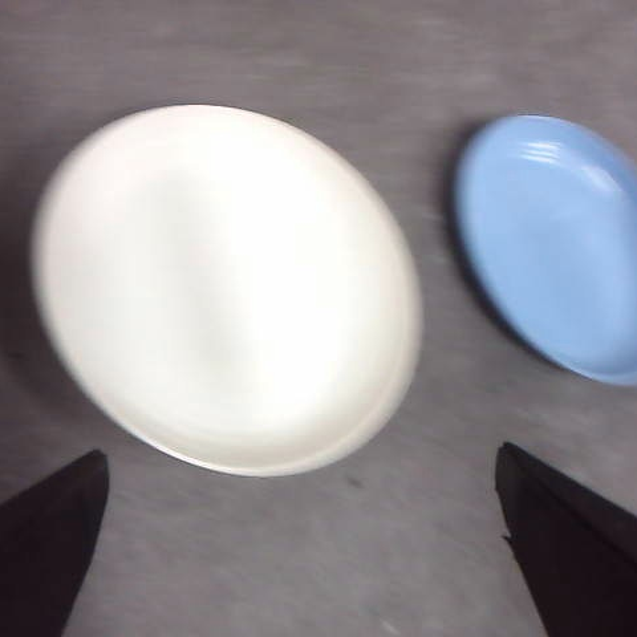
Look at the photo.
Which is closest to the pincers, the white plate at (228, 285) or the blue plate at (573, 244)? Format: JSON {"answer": "white plate"}
